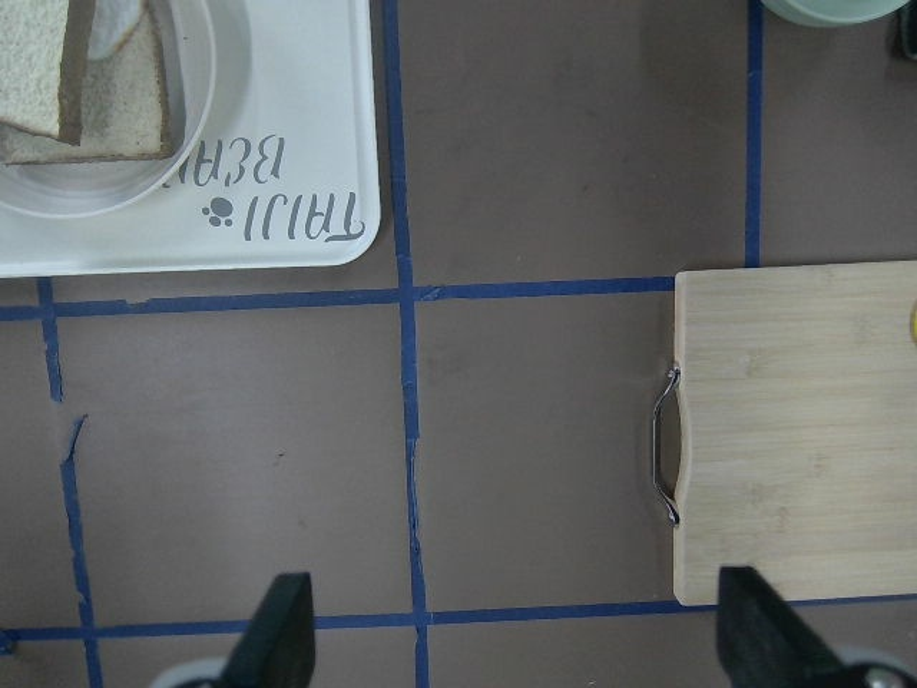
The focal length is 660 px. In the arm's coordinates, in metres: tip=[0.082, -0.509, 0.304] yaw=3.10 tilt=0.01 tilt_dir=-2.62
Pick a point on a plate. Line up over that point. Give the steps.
Plate: at (78, 189)
Spot straight below the gripper: (477, 388)
Offset right in the picture ≈ -0.266 m
Offset up in the picture ≈ 0.140 m
Picture right, in the arm's axes = (cos(yaw), sin(yaw)) = (cos(3.10), sin(3.10)) = (-0.999, 0.042)
Picture up, in the arm's axes = (-sin(yaw), cos(yaw)) = (-0.042, -0.999)
Move = offset right · picture right + offset up · picture up = -0.266 · (-0.999, 0.042) + 0.140 · (-0.042, -0.999) = (0.260, -0.151) m
Goal = tip + move = (0.082, -0.509) + (0.260, -0.151) = (0.342, -0.660) m
Length of the move = √(0.260² + (-0.151)²) = 0.301 m
Lined up to begin with (within 0.02 m)? 0.301 ≥ 0.02, so no
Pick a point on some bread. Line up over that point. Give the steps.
Bread: at (46, 32)
Spot straight below the gripper: (477, 388)
Offset right in the picture ≈ -0.247 m
Offset up in the picture ≈ 0.222 m
Picture right, in the arm's axes = (cos(yaw), sin(yaw)) = (cos(3.10), sin(3.10)) = (-0.999, 0.042)
Picture up, in the arm's axes = (-sin(yaw), cos(yaw)) = (-0.042, -0.999)
Move = offset right · picture right + offset up · picture up = -0.247 · (-0.999, 0.042) + 0.222 · (-0.042, -0.999) = (0.237, -0.232) m
Goal = tip + move = (0.082, -0.509) + (0.237, -0.232) = (0.319, -0.741) m
Length of the move = √(0.237² + (-0.232)²) = 0.332 m
Lined up to begin with (within 0.02 m)? 0.332 ≥ 0.02, so no
